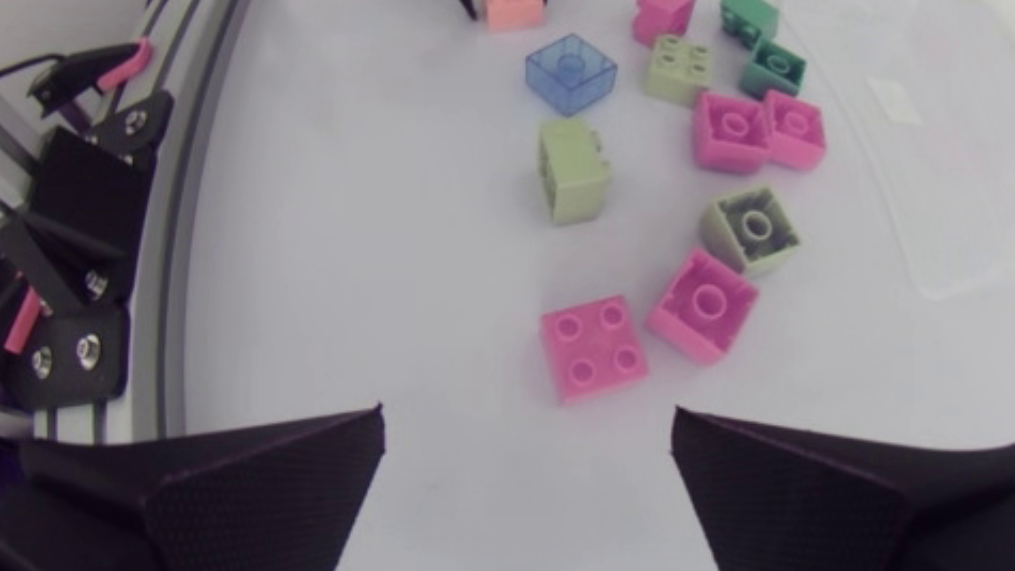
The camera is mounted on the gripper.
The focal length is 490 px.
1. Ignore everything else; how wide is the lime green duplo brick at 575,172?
2.5 cm
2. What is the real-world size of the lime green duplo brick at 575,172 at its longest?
4.3 cm
